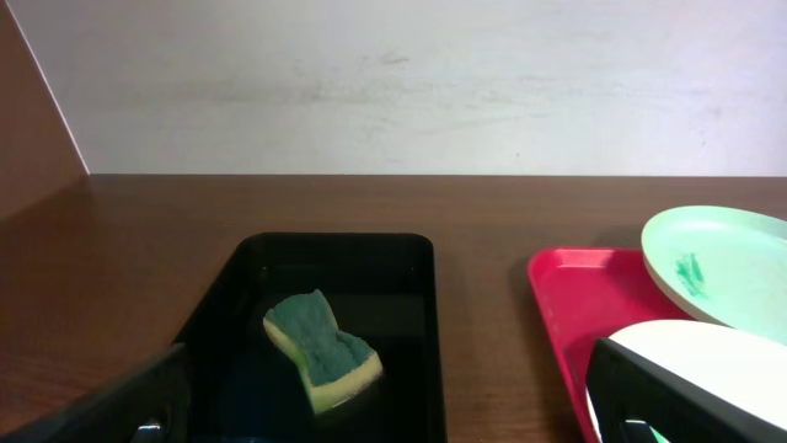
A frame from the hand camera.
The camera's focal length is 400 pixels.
Between the sponge and the wet black tray seen at 370,270, which object is the farther one from the gripper's fingertips? wet black tray
Which lies at a greater distance from the gripper's fingertips, the red tray seen at 599,295 or the mint green plate seen at 715,246? mint green plate
